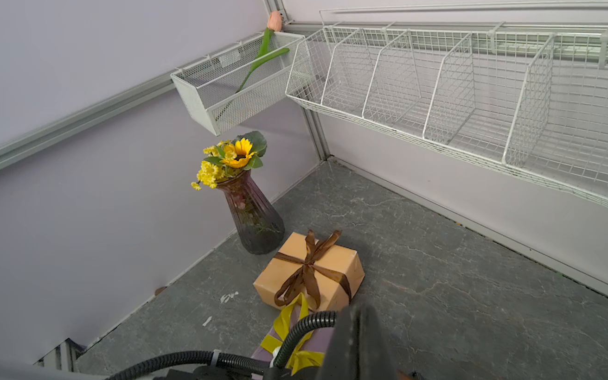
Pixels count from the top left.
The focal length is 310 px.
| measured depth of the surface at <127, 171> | 73.7 cm |
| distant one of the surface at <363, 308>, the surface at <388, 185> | the surface at <388, 185> |
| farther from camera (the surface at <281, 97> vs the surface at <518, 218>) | the surface at <281, 97> |
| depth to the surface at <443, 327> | 51.8 cm |
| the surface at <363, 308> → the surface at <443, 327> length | 50.8 cm |
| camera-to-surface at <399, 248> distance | 65.5 cm |
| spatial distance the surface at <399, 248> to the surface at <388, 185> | 18.5 cm |
